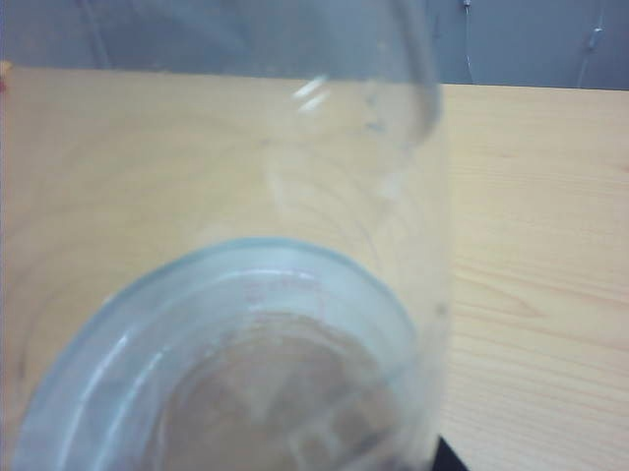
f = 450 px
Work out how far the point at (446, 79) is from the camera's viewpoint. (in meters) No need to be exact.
approximately 1.69 m
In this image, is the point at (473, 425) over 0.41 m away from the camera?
no
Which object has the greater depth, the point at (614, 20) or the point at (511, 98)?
the point at (614, 20)
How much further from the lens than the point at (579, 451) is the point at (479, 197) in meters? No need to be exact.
approximately 0.16 m
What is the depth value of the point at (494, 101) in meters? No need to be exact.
approximately 0.50 m
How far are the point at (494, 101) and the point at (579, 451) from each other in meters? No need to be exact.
approximately 0.41 m
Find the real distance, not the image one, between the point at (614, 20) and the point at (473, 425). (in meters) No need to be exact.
approximately 1.64 m
